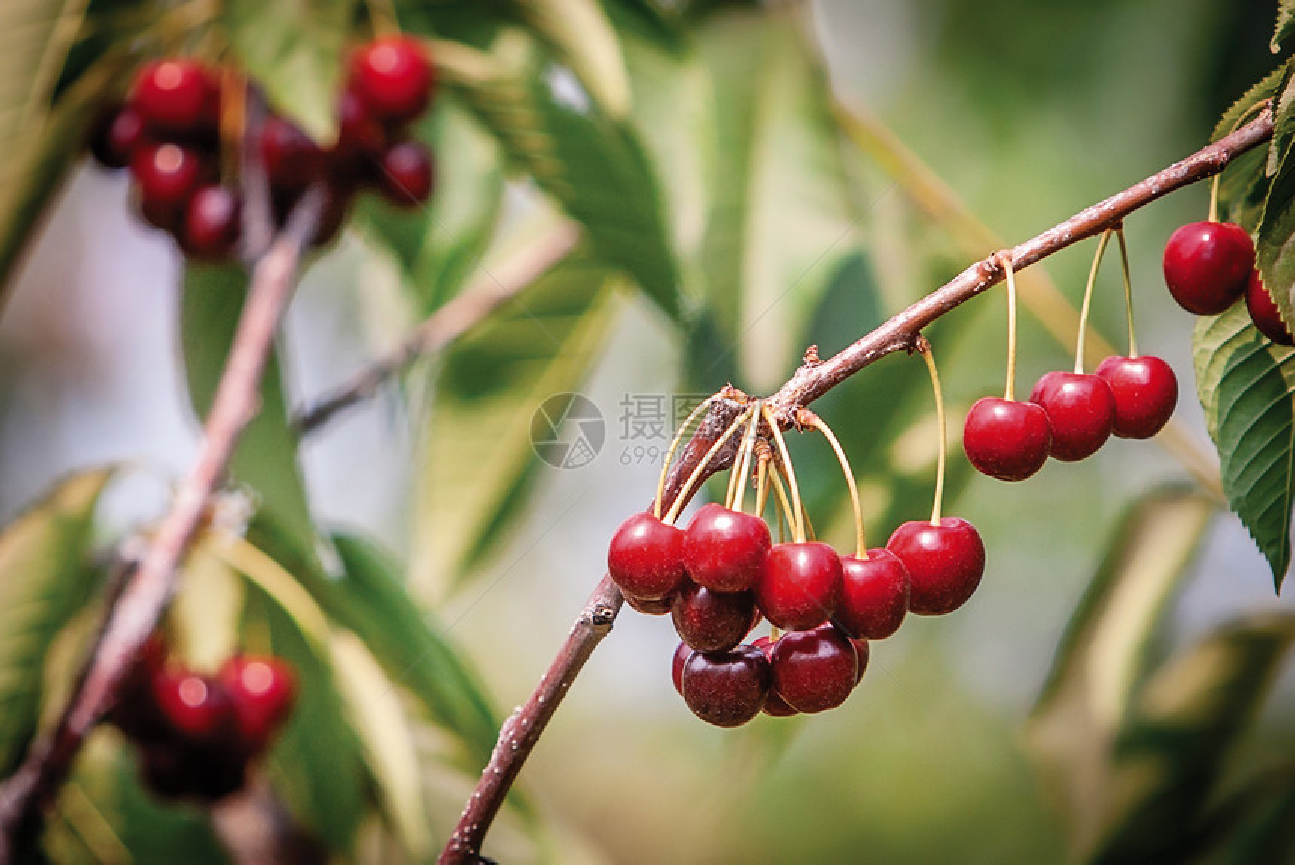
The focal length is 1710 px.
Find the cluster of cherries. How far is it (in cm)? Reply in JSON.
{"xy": [785, 596], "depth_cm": 36.5}
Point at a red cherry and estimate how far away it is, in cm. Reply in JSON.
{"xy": [940, 562], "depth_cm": 38.0}
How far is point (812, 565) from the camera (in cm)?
36.2
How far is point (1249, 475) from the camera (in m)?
0.397
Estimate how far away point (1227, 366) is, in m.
0.400
